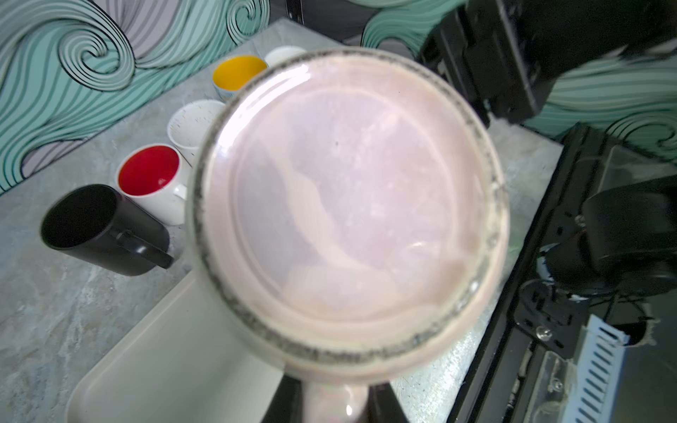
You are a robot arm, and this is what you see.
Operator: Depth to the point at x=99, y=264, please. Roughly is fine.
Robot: Maybe 11 inches.
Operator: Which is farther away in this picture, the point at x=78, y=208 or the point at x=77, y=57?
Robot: The point at x=77, y=57, I'd say.
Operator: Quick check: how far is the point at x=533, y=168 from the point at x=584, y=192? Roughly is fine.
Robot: roughly 3 inches
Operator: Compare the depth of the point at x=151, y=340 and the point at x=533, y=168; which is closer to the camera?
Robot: The point at x=151, y=340 is closer.
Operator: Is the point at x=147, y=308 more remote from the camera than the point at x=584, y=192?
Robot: no
